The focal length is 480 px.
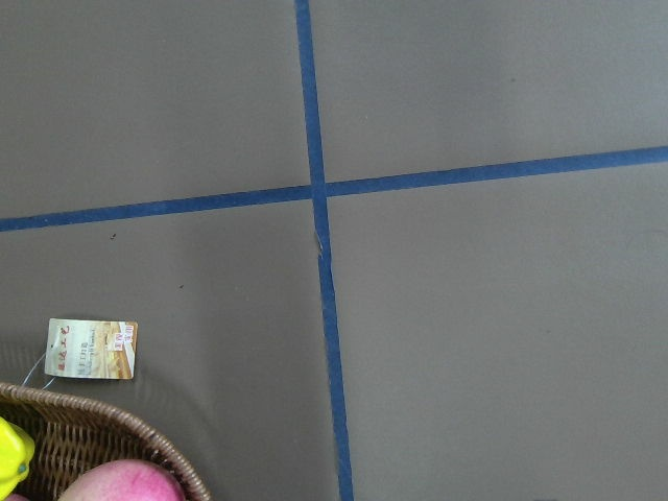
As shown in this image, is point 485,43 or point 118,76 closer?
point 485,43

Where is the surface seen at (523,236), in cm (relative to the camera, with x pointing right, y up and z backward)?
(12.9, 0.9, -33.2)

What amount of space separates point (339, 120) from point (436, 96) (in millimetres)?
69

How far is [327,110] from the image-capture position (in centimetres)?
34.4

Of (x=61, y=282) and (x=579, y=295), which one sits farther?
(x=61, y=282)

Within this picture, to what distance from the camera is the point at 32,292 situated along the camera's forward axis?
37.4 cm

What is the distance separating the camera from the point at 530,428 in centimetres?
33.7

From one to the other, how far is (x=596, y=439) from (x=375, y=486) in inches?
6.21

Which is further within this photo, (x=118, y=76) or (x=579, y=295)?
(x=118, y=76)

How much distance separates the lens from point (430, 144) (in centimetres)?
33.6

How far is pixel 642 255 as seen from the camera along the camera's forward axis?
32.3 centimetres

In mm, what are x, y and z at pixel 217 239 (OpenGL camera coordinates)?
(-87, 7, -356)

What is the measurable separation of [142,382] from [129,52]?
0.25 m

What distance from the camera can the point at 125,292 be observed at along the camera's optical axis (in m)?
0.36

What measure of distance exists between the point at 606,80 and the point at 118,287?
0.38m

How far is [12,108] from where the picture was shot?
37.1 centimetres

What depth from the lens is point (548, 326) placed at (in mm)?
332

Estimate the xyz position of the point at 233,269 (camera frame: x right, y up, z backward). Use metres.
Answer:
(-0.075, -0.015, -0.356)

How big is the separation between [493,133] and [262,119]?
163 mm

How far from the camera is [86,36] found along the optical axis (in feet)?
1.19

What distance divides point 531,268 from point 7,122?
40.6 centimetres
